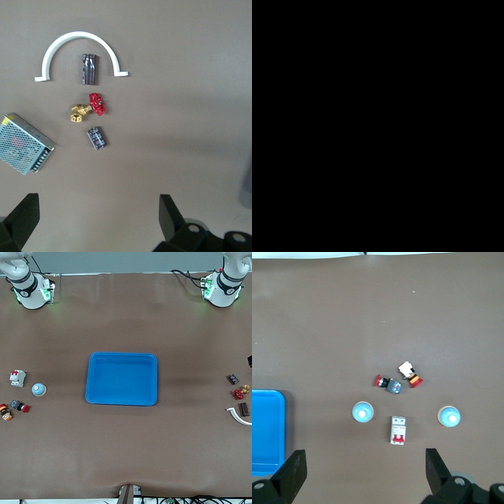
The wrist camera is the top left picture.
the red valve at (97,103) above/below tool axis (wrist cam) (mm): up 90
the red valve at (97,103) L/R of the fingertips: left
jaw tips to the red valve at (97,103) forward along the tool axis (mm): 266
